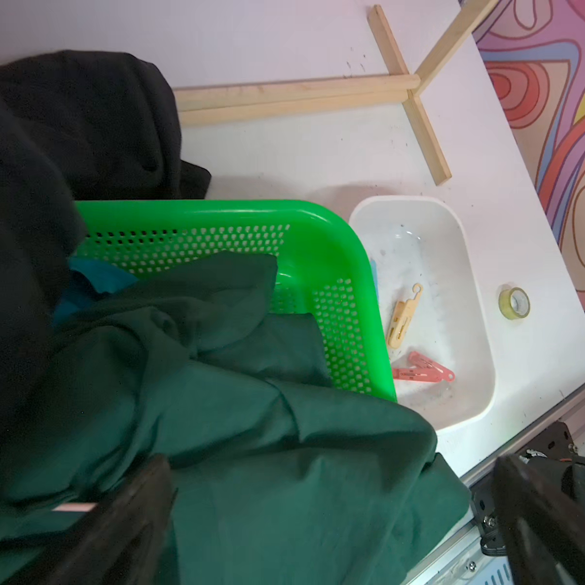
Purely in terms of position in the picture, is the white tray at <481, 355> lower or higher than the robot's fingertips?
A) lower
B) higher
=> B
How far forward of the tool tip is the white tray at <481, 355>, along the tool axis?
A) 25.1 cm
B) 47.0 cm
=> A
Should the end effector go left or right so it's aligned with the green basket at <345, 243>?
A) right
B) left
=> A
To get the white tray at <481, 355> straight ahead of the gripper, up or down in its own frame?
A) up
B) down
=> B
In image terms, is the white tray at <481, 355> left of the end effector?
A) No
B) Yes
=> A
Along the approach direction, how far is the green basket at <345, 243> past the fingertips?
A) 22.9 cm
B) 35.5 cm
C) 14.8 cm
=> A
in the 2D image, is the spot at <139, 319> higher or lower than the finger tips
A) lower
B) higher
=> B
